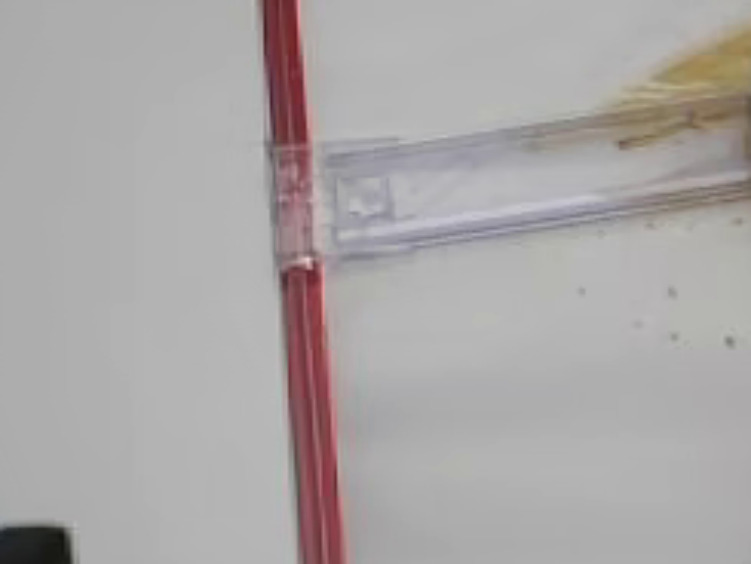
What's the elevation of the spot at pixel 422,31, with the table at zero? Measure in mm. It's 0 mm up.
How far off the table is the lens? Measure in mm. The camera is at 327 mm.
